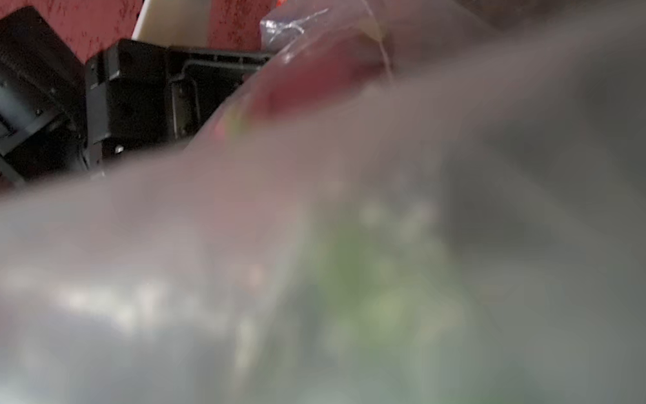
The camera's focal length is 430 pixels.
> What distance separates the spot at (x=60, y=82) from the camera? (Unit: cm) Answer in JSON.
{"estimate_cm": 26.2}
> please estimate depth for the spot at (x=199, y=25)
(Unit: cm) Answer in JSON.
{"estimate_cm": 26.4}
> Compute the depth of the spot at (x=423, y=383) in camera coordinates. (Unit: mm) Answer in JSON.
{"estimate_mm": 129}
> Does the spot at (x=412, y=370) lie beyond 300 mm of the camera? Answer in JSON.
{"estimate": false}
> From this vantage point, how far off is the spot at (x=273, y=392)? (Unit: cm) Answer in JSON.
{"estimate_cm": 8.5}
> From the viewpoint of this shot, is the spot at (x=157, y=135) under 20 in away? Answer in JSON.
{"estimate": true}
